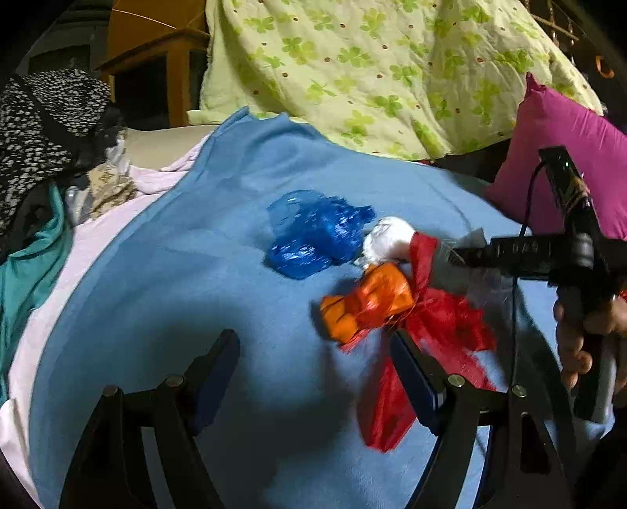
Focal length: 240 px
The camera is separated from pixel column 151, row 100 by 0.547 m.
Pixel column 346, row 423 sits 0.131 m from the camera.
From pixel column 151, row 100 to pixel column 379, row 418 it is 1.017 m.
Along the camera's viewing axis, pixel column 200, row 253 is 0.232 m out.
